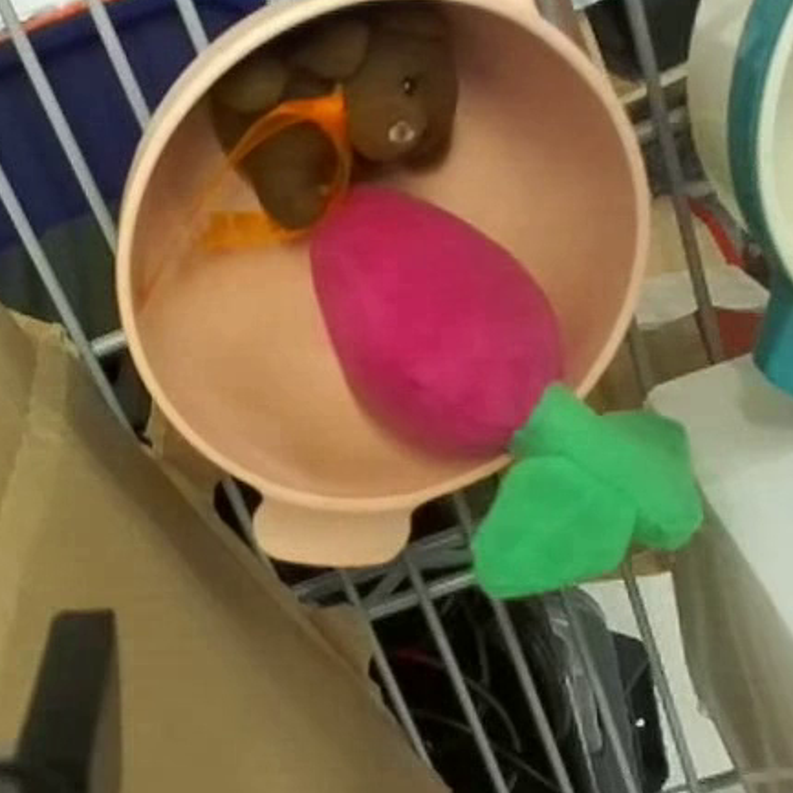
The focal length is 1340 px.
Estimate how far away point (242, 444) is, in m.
0.320
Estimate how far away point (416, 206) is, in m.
0.318
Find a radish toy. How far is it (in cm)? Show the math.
Pixel: (442, 323)
Endpoints: (366, 185), (618, 563)
Size in pixels = √((618 − 366)² + (563 − 185)²) = 454 px
Actual size ≈ 10.6 cm
Distance = focal length × actual size ÷ size in pixels = 1340 × 10.6 ÷ 454 = 31.3 cm
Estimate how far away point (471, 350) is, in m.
0.299
